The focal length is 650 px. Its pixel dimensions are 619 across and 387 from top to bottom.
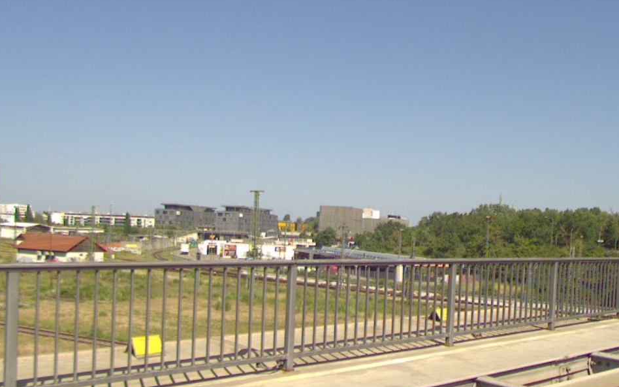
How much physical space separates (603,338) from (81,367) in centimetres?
3980

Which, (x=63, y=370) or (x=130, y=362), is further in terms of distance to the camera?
(x=130, y=362)

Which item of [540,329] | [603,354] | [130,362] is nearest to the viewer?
[603,354]

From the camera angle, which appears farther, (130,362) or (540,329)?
(130,362)

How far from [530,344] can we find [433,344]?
1.24 meters

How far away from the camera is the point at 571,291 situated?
9.20m

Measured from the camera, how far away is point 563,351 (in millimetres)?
7260

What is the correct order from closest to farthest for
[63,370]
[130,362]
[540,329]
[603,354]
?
[603,354]
[540,329]
[63,370]
[130,362]

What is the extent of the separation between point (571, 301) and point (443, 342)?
9.28 feet

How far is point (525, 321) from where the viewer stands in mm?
9515

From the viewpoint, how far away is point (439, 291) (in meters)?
7.25

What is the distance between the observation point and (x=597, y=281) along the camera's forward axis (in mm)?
9719

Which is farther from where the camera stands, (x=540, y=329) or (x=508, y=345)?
(x=540, y=329)

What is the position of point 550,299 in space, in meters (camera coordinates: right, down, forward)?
(3.34, 1.41, 8.73)

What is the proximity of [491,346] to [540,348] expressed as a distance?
1.89 feet

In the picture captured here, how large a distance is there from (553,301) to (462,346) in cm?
226

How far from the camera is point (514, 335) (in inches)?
324

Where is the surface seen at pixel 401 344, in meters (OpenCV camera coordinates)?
(1.07, 1.67, 7.28)

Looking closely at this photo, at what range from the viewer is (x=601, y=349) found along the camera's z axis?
7.46 meters

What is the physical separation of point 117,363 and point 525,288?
40.2 meters

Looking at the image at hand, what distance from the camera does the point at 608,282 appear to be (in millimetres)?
10080

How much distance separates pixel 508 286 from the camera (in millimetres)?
8116

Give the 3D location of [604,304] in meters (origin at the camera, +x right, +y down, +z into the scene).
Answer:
(4.67, 1.69, 9.91)
